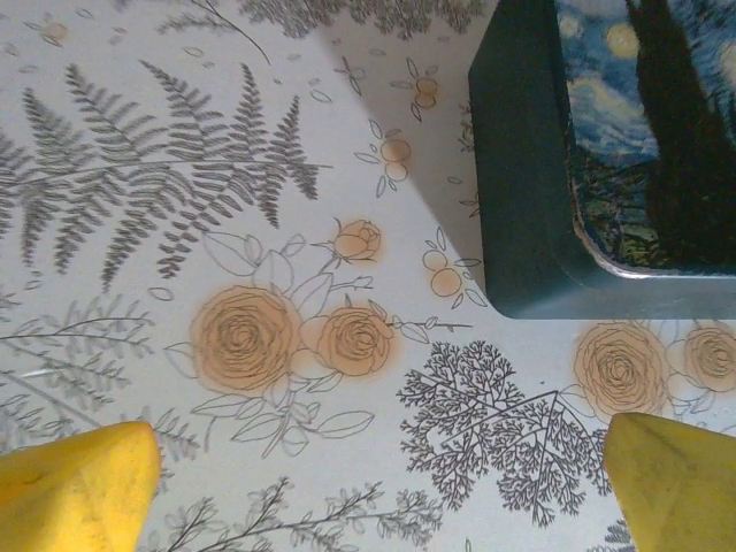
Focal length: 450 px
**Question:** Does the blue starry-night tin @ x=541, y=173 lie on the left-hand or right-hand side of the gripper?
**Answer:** Right

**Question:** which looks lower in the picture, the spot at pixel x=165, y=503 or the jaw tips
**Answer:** The spot at pixel x=165, y=503

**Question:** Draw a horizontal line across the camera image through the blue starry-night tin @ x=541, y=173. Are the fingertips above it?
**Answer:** No

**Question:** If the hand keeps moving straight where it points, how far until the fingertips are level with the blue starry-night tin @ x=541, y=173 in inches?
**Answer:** Roughly 2.3 in

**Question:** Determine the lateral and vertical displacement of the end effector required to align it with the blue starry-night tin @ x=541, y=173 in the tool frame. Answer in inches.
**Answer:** Right by 1.8 in; up by 1.7 in

